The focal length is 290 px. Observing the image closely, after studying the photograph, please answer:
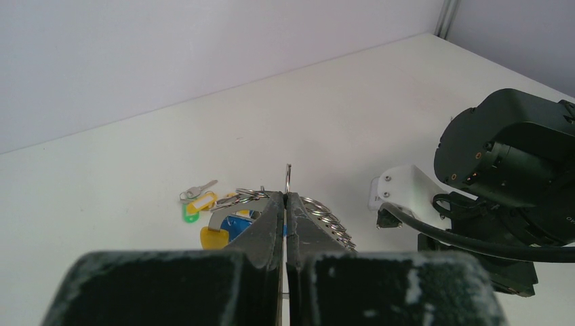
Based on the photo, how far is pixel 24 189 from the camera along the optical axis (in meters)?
0.477

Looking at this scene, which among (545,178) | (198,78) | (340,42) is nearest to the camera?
(545,178)

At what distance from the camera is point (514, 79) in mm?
651

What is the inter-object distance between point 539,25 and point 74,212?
991mm

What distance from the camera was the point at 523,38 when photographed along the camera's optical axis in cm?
68.8

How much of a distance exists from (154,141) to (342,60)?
48.8 centimetres

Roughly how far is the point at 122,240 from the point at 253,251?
40.5 centimetres

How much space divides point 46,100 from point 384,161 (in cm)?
60.5

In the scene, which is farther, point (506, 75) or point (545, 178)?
point (506, 75)

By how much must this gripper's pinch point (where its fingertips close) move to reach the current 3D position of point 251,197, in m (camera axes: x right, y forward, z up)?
(-0.019, 0.008, 0.000)

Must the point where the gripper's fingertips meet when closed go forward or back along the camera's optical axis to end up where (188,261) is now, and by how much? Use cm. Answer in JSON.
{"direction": "back", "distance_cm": 11.6}

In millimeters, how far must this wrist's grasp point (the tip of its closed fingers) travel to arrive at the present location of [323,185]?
316

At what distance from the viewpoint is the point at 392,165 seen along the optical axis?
48.4 centimetres

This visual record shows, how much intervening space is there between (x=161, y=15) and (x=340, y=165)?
0.413 meters

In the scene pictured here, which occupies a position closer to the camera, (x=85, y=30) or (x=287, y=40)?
(x=85, y=30)

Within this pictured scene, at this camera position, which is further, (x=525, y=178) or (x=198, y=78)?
(x=198, y=78)

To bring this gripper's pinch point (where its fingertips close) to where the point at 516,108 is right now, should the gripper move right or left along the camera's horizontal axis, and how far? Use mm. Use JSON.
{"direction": "right", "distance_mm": 135}

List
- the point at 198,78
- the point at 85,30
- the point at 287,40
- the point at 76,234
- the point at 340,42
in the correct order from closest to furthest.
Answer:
1. the point at 76,234
2. the point at 85,30
3. the point at 198,78
4. the point at 287,40
5. the point at 340,42

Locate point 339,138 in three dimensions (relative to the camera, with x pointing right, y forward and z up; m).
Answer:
(0.090, 0.537, 0.048)

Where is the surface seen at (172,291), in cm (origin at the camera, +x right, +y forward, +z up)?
(-1.3, 3.1, -1.3)

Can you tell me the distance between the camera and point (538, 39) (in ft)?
2.170

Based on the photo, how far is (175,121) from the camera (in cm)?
58.9

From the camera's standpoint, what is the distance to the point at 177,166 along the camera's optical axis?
503mm

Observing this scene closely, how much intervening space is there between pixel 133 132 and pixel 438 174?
551mm

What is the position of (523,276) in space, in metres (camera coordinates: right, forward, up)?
(0.202, 0.250, -0.096)

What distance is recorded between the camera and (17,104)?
0.502m

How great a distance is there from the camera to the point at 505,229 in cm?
22.6
